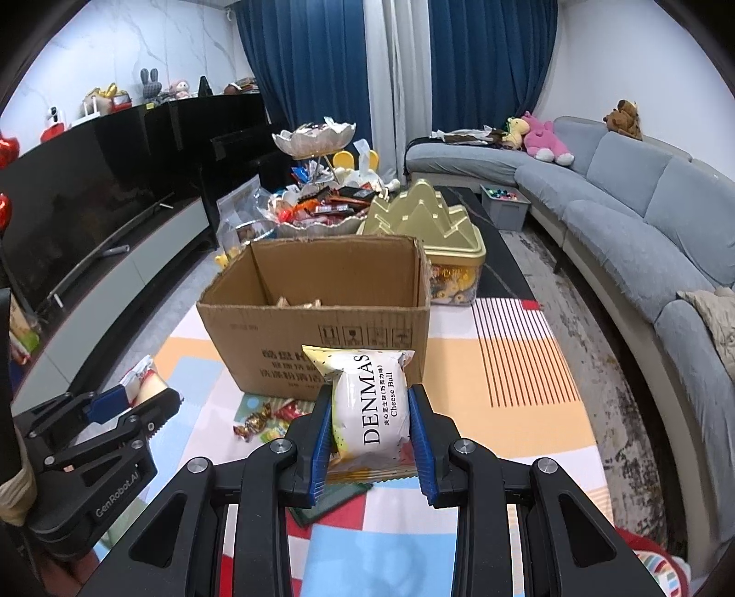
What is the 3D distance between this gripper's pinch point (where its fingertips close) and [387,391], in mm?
30

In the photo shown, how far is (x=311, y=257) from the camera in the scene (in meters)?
0.361

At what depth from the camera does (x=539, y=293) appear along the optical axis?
1.084m

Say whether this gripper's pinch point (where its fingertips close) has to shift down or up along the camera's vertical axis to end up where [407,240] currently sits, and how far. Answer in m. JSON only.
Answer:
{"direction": "up", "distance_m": 0.128}

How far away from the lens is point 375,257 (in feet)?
1.155

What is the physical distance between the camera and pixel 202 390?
352 millimetres

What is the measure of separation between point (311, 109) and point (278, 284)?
246.6 centimetres

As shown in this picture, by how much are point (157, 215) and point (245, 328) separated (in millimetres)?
1694

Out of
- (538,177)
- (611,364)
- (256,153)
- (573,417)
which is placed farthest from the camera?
(256,153)

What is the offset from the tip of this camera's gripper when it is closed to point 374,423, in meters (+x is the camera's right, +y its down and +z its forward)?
(0.000, 0.002, -0.034)

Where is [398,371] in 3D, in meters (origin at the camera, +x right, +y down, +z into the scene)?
(0.010, 0.021, 0.107)

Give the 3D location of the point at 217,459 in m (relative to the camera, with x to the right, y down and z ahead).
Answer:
(-0.186, 0.173, 0.273)

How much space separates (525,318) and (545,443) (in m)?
0.226

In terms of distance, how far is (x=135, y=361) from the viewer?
3.085 feet

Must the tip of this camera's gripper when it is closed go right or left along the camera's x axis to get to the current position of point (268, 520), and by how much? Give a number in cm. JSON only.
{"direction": "left", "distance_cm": 2.4}

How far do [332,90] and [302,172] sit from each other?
1.783 metres

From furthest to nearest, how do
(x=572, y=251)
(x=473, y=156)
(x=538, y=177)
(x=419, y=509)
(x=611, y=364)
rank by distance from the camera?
(x=473, y=156)
(x=538, y=177)
(x=572, y=251)
(x=611, y=364)
(x=419, y=509)

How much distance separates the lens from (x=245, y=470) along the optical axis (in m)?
0.061

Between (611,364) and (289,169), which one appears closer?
(611,364)

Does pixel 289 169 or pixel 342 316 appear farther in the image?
pixel 289 169

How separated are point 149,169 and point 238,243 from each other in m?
1.553

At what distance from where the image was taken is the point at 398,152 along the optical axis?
2.244 metres

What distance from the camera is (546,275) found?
1.185 meters

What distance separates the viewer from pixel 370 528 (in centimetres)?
21.8

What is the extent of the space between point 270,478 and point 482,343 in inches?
15.07

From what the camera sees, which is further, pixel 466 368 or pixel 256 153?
pixel 256 153

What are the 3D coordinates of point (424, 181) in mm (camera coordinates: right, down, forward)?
(77, -198, 379)
